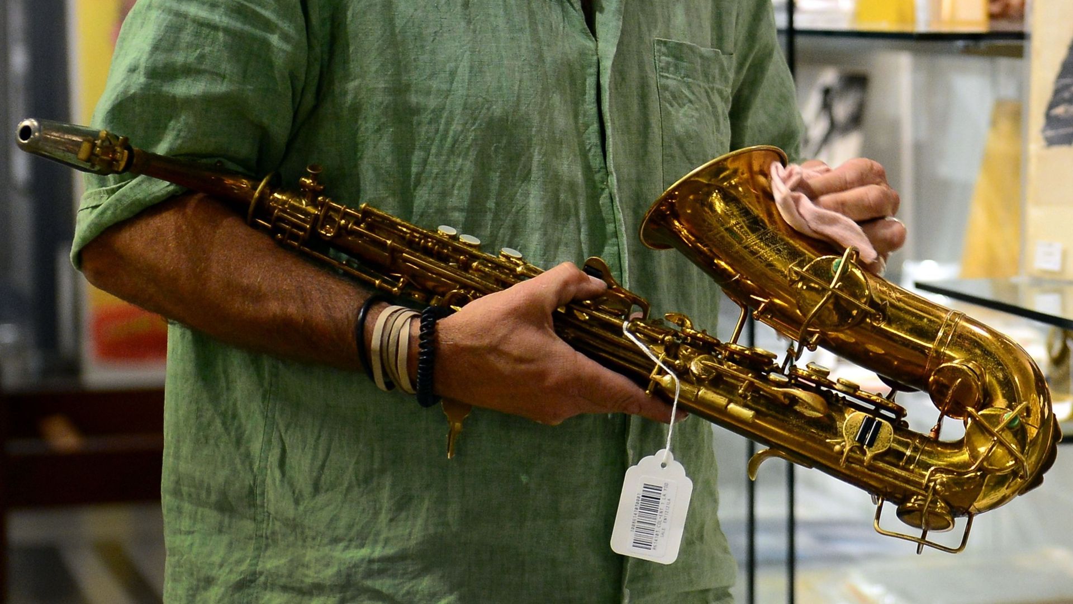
how far apart the black beaded bracelet at pixel (427, 355) and the white string on tag at pixel (669, 373)
[inches] Roughly is fine. Number only.
Answer: 6
how far away is the white string on tag at pixel (669, 373) from the camera in this shot
[inches] Roughly is fine. Number only.
Answer: 43
I'd like the distance from the camera to the spot at pixel (527, 263). [inches] Roughly is fine. Number only.
Answer: 44
What's the z-distance of the white price tag at pixel (653, 509) from the camera in inches? Roughly is fine. Number only.
Answer: 44
I'd like the distance from the camera to the black beaded bracelet at pixel (427, 355). [inches] Roughly is fine. Number only.
Answer: 42
Along the viewing direction, how far away is the spot at pixel (617, 335) in inches? Roughly is fine. Number only.
Answer: 43
